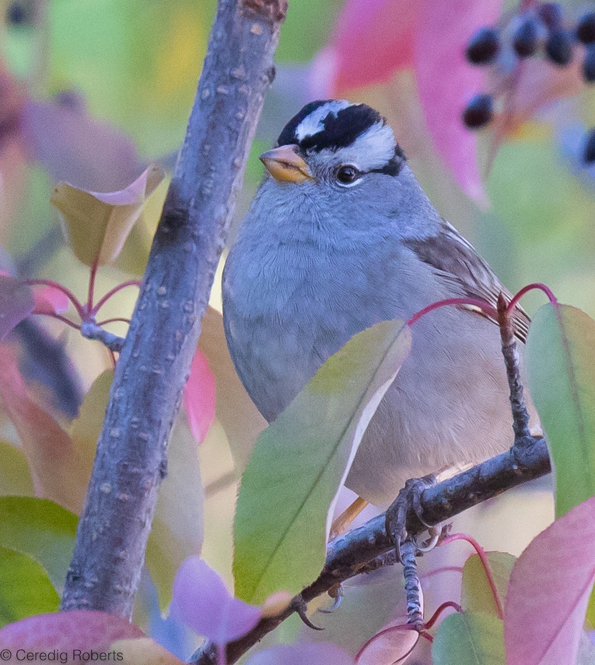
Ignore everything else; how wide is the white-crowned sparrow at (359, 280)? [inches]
2.4 inches.
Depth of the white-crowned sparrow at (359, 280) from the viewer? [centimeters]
30.1 centimeters.
